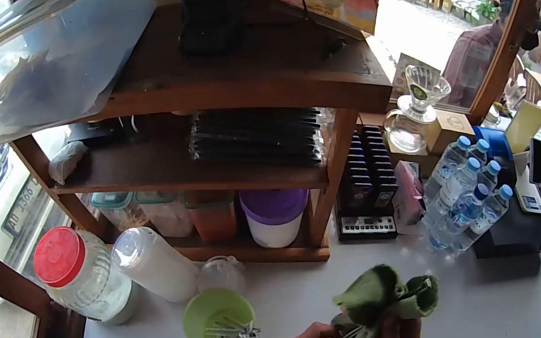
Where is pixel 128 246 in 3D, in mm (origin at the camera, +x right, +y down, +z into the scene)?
(-254, 132, 466)

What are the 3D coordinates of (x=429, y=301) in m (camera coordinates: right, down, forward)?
(0.159, 0.127, 0.237)

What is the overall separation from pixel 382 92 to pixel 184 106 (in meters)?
0.21

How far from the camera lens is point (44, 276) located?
0.35 meters

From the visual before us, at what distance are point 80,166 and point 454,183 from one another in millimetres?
792

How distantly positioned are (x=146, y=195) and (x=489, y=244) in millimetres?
868

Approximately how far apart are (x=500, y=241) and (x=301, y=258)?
0.52 metres

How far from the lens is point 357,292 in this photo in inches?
9.53

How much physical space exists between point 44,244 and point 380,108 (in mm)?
563

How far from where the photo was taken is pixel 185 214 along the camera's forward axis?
2.103ft

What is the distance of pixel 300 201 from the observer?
0.52 m

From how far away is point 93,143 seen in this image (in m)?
0.51

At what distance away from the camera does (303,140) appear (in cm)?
48.3

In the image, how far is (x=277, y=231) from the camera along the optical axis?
23.82 inches

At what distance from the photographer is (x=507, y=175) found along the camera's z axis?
2.008ft

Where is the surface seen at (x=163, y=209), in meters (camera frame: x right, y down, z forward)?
(-0.243, 0.089, 0.626)

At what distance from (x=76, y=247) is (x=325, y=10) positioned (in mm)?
547

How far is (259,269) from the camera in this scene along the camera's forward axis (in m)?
0.62
